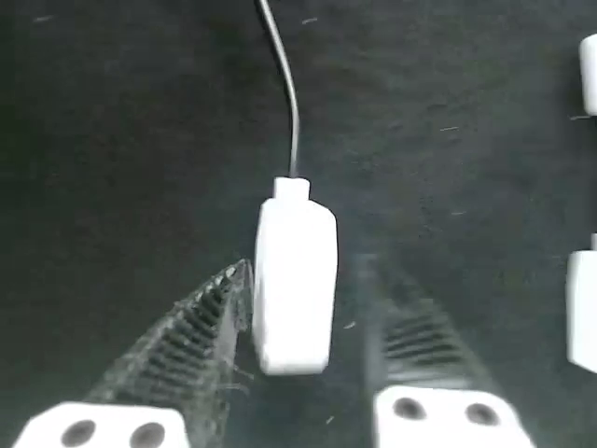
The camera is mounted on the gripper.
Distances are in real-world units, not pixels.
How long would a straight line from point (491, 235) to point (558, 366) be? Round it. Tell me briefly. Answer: roughly 7 centimeters
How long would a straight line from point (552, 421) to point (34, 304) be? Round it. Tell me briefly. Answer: roughly 22 centimeters
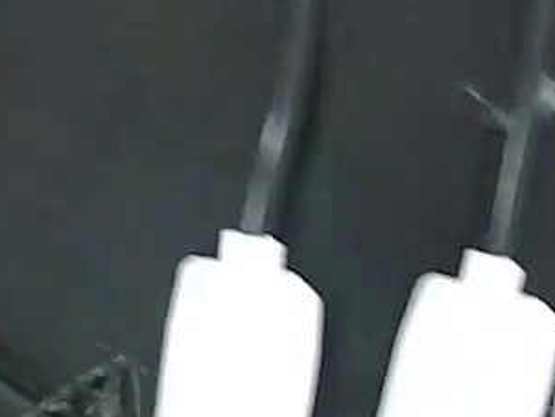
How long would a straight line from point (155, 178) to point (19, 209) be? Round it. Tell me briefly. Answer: roughly 3 centimeters
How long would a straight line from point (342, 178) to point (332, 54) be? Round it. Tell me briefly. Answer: roughly 3 centimeters
